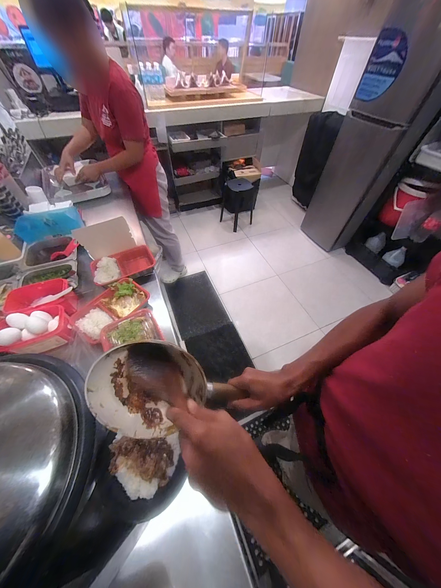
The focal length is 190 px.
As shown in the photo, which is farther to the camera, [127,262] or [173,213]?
[173,213]

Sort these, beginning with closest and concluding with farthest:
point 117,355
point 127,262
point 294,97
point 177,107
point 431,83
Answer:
point 117,355 < point 127,262 < point 431,83 < point 177,107 < point 294,97

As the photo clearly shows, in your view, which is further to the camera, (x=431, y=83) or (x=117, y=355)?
(x=431, y=83)

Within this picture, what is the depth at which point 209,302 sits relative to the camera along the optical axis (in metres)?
1.530

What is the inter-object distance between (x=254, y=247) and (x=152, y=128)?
1281mm

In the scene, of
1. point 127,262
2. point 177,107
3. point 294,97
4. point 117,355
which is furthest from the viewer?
point 294,97

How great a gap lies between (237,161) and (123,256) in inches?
68.01

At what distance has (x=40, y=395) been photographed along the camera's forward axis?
40.1 centimetres

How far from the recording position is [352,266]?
172.2 cm

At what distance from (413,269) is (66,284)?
87.50 inches

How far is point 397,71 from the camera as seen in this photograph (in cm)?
102.8

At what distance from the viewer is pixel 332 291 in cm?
159.1

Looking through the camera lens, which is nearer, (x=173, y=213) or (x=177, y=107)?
(x=177, y=107)

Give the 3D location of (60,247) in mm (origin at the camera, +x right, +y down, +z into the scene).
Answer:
(-641, -185, 758)

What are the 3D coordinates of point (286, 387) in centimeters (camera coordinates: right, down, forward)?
(11.8, 16.6, 33.7)

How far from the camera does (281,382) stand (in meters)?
0.342

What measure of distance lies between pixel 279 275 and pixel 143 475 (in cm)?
157.2

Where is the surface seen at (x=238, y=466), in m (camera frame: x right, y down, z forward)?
(0.020, 0.191, 0.210)

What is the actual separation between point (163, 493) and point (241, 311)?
3.972ft

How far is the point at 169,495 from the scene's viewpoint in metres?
0.350

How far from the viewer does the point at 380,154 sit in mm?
1316

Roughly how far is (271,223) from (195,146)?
988 millimetres

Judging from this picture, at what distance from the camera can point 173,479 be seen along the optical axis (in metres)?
0.378
